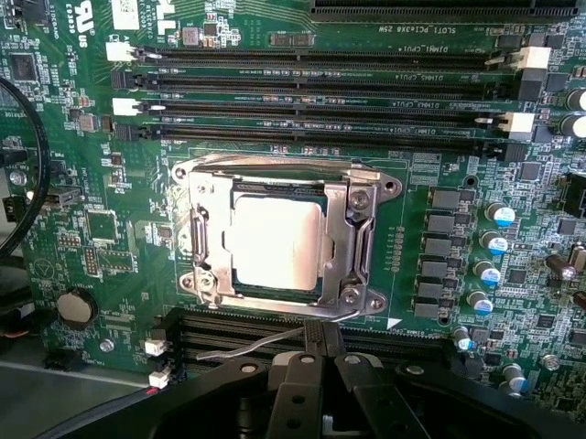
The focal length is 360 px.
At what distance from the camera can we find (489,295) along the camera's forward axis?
16.3 cm

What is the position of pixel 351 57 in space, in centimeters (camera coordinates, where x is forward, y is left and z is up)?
(13.9, -2.3, 6.5)

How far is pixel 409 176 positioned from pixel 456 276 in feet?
0.17

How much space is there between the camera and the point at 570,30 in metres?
0.13

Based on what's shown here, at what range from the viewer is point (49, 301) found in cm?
20.5

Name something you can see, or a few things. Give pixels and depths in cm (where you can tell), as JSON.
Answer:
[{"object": "metal load plate", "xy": [352, 240], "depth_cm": 15.7}, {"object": "thin wire lever", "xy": [261, 344]}, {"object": "cpu", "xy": [274, 242], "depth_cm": 16.2}]

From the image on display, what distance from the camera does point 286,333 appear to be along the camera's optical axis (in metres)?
0.18

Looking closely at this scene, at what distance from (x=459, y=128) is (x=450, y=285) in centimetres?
7.0

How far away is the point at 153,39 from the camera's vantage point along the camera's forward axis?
0.15 m

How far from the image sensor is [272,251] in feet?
0.54

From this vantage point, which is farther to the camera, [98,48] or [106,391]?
[106,391]

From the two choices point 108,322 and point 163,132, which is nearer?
point 163,132

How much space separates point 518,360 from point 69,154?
23.9 centimetres

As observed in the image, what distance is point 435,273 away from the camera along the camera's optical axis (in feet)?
0.51

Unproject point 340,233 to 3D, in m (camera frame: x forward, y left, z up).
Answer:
(0.156, -0.021, -0.004)

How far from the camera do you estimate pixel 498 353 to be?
0.17m

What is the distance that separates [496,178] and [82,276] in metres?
0.21

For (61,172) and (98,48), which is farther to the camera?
(61,172)
